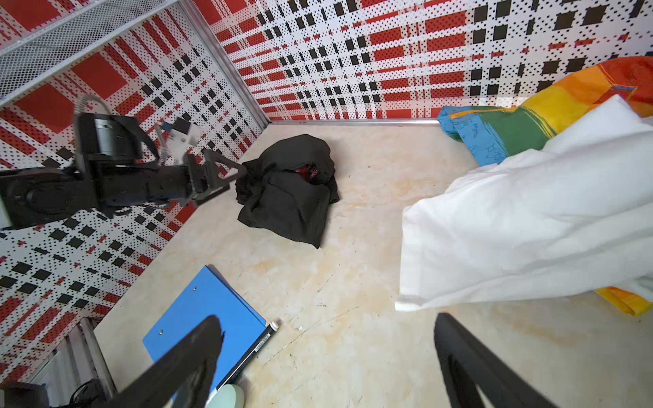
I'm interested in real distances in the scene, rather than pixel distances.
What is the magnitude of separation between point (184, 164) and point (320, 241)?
0.273m

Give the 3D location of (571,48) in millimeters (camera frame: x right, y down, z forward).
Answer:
(380, -223, 359)

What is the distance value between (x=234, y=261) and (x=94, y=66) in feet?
1.733

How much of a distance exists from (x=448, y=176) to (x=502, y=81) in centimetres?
21.2

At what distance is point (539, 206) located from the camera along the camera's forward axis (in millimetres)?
236

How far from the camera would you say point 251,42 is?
647 mm

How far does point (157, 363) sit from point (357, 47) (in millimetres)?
598

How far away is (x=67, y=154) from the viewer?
510 millimetres

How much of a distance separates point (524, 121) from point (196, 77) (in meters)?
0.817

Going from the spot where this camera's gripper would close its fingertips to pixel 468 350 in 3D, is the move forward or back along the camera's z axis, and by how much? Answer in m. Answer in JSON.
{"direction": "back", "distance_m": 0.020}

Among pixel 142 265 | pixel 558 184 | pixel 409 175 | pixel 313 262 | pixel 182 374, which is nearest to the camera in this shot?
pixel 182 374

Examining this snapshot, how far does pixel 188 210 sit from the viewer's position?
73.7cm

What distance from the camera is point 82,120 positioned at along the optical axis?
0.302m

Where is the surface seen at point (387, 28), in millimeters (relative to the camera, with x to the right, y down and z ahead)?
(115, -324, 462)

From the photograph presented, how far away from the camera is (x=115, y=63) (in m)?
0.547

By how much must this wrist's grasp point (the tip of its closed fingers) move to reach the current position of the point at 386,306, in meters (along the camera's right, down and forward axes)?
(0.081, 0.094, 0.233)

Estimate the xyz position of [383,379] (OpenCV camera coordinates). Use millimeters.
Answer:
(64, 208, 280)

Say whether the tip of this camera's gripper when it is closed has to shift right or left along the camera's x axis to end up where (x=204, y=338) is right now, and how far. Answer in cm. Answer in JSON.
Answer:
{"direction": "left", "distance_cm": 4.8}

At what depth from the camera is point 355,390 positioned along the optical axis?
0.284m

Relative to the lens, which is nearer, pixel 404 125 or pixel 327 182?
pixel 327 182

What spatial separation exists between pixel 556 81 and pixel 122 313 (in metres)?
1.000

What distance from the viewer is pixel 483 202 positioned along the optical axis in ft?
0.972

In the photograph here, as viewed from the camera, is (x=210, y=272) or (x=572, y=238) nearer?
(x=572, y=238)

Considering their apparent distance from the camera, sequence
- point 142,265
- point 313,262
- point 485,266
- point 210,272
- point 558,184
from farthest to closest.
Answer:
point 142,265, point 210,272, point 313,262, point 485,266, point 558,184

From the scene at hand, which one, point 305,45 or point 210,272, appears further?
point 305,45

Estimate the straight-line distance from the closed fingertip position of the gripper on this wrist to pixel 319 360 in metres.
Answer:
0.277

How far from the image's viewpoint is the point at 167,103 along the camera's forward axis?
2.116 ft
